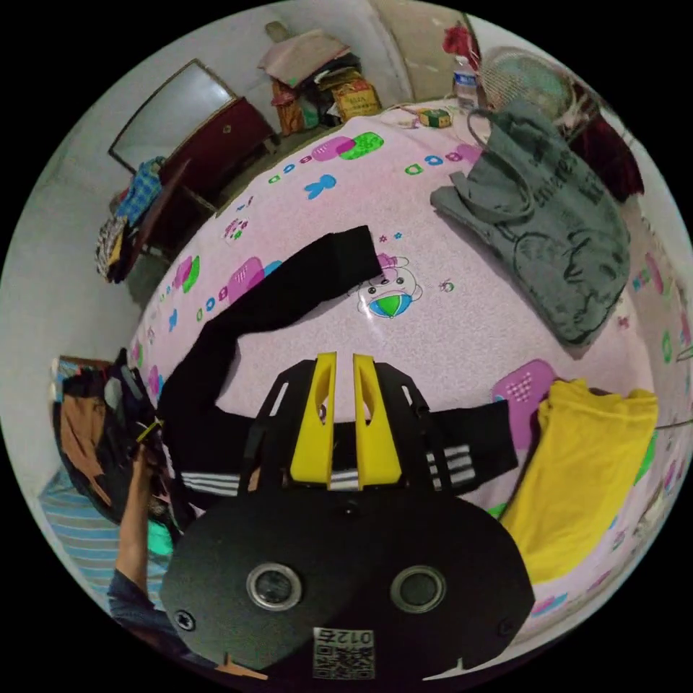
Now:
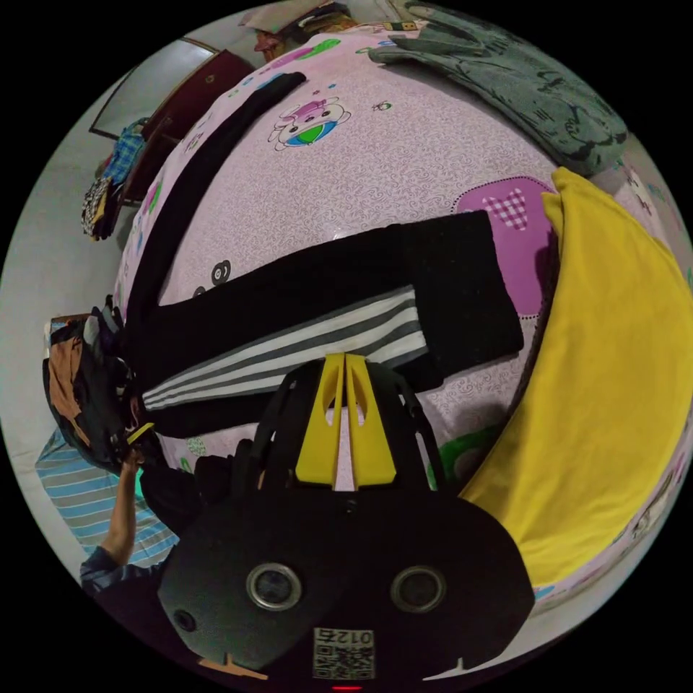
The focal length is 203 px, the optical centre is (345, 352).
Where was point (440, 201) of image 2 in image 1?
[483, 390]
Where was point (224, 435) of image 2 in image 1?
hidden
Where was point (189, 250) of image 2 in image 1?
[264, 373]
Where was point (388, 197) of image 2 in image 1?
[453, 386]
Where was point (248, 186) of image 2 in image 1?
[335, 340]
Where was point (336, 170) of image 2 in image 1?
[417, 355]
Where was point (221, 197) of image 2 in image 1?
[302, 337]
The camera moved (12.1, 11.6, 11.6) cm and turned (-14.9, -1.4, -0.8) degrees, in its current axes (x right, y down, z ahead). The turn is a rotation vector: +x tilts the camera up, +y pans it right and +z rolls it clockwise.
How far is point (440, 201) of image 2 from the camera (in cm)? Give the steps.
Match in image 1: (483, 390)
Lens distortion: too large to triangulate
Depth ≈ 13.1 cm
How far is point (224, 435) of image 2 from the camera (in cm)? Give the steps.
Match in image 1: hidden, so can't triangulate
Depth ≈ 27.8 cm
